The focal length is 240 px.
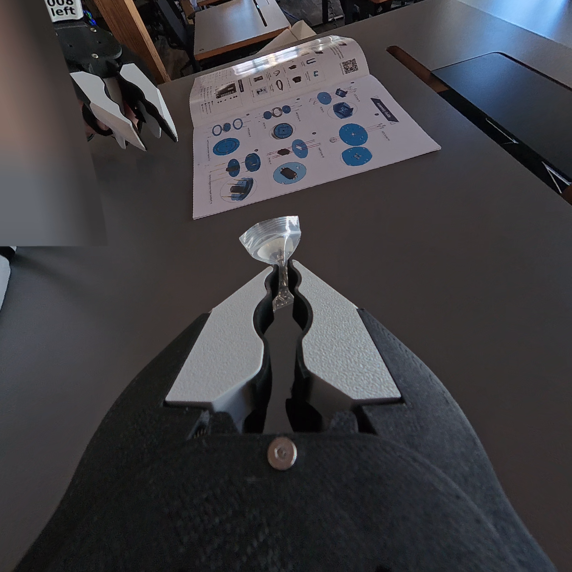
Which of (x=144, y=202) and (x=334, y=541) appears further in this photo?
(x=144, y=202)

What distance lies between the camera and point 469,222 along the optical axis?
21.1 cm

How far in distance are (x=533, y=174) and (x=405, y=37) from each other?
373 mm

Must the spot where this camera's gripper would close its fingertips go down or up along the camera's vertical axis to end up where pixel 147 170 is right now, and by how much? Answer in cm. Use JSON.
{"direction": "up", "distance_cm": 15.5}

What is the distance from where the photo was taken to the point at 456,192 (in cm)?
23.0

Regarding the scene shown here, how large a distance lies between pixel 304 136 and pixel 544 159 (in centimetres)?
25.3

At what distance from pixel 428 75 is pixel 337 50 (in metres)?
0.148

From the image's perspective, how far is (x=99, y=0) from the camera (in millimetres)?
2232

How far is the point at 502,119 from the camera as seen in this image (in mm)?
268

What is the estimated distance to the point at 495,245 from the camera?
196mm

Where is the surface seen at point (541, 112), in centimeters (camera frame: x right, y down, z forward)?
(28.0, -18.9, 26.2)

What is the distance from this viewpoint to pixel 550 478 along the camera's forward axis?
0.126 m

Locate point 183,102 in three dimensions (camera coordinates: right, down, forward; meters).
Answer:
(-0.189, -0.336, 0.441)

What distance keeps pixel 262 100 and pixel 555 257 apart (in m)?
0.413

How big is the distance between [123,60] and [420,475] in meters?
0.439

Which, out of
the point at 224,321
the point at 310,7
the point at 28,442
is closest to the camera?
the point at 224,321

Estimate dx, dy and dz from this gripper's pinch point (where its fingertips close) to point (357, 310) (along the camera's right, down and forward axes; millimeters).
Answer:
(30, 23, -57)

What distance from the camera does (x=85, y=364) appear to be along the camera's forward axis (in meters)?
0.210

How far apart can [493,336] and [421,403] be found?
146mm

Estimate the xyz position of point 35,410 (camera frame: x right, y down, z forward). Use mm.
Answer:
(-205, 102, 197)

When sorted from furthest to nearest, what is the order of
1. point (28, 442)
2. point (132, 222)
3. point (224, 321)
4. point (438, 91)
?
point (438, 91)
point (132, 222)
point (28, 442)
point (224, 321)

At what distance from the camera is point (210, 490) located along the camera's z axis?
45 millimetres

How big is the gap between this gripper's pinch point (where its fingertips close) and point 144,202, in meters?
0.261

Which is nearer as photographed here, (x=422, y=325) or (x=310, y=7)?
(x=422, y=325)

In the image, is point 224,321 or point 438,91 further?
point 438,91

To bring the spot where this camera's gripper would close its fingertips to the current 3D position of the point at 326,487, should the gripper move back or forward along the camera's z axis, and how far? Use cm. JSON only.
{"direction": "back", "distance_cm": 10.8}

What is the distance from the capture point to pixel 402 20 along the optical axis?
448mm
